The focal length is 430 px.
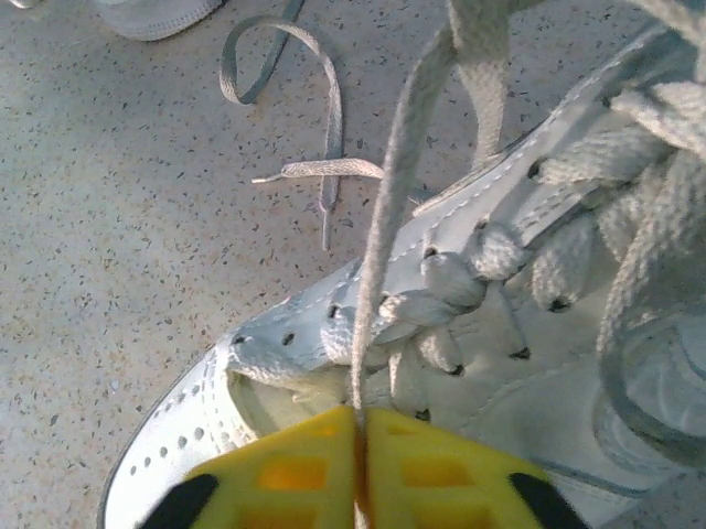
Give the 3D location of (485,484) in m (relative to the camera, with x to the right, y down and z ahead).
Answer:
(0.019, 0.031, 0.061)

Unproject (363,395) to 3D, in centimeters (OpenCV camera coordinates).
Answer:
(0.2, 2.5, 8.6)

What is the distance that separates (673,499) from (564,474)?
66mm

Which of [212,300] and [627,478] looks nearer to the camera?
[627,478]

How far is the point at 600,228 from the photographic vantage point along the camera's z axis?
2.38 inches

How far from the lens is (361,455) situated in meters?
0.08

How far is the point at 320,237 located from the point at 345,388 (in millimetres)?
104

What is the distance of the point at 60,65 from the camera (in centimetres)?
28.7

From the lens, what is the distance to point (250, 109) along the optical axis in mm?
223

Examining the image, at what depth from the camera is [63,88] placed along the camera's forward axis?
27.8 centimetres

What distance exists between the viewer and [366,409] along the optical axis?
3.40 inches

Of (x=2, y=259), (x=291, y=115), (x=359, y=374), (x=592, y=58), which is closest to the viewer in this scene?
(x=359, y=374)

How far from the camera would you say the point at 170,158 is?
23.0 cm

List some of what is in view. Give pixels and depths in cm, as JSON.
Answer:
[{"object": "table", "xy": [99, 287], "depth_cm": 21.8}]

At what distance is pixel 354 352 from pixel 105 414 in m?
0.17

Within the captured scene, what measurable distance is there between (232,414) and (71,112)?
0.858 feet

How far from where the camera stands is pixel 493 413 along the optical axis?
87 mm

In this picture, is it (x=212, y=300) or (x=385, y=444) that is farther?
(x=212, y=300)
